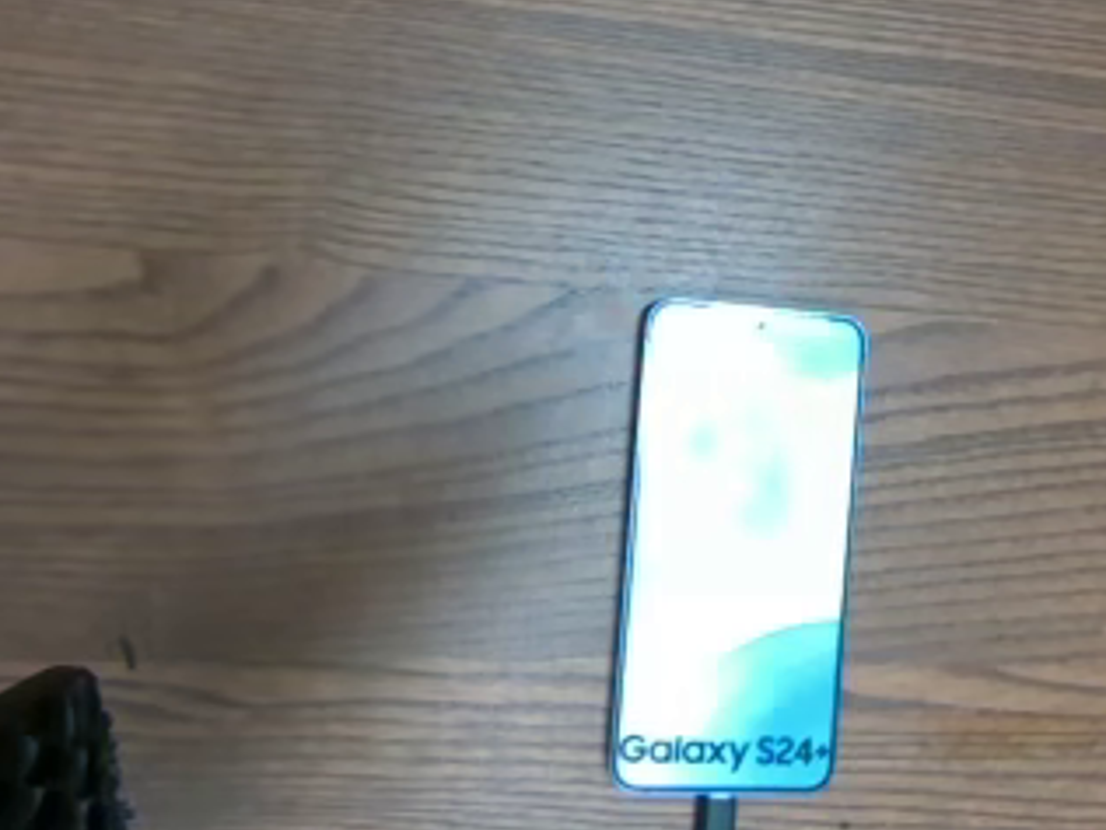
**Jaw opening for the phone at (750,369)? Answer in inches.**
2.9

